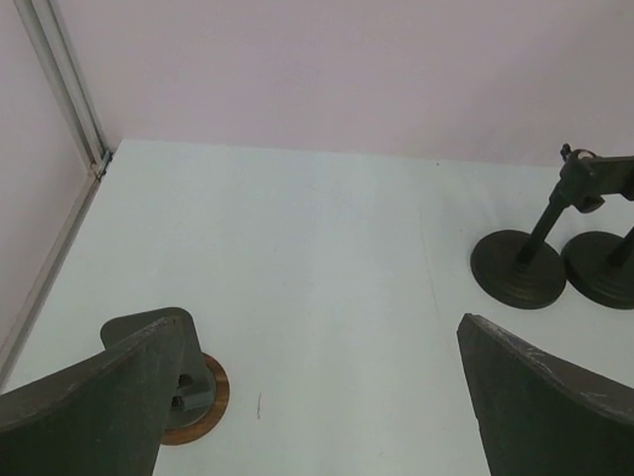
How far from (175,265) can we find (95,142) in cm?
25.3

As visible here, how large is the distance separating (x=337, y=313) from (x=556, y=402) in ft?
1.432

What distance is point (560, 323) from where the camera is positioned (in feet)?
1.711

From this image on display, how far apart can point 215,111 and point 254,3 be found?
6.16 inches

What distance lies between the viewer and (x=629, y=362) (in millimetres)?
492

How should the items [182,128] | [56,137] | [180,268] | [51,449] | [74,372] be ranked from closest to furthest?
[51,449]
[74,372]
[180,268]
[56,137]
[182,128]

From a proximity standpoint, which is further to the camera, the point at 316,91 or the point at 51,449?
the point at 316,91

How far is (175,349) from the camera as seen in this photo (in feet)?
0.477

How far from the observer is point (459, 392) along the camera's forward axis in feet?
1.515

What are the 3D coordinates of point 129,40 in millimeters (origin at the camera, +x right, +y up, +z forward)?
(-225, 236, 583)

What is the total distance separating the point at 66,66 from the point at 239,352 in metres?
0.413

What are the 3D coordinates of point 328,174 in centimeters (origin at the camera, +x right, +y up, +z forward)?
(1.6, 8.8, 66.7)

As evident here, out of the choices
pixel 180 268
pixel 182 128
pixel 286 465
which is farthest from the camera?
pixel 182 128

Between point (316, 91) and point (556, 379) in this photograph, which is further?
point (316, 91)

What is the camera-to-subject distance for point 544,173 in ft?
2.275

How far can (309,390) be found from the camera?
457mm

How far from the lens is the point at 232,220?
1.968 ft

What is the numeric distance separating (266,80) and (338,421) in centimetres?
42.2

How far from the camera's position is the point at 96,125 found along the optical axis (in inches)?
26.27

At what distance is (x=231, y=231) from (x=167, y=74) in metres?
0.218

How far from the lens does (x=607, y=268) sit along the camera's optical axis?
1.823 ft

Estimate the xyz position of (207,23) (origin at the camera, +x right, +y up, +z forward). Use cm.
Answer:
(-12.7, 24.8, 56.4)

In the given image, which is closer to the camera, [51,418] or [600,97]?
[51,418]
